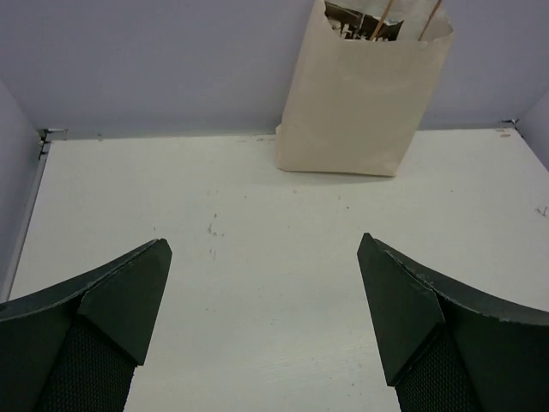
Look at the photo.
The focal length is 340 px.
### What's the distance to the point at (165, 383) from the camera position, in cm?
45.1

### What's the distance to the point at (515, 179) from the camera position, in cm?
76.0

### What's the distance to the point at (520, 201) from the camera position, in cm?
72.5

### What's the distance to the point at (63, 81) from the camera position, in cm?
61.2

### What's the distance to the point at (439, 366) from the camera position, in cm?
8.4

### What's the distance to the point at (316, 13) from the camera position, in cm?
48.8

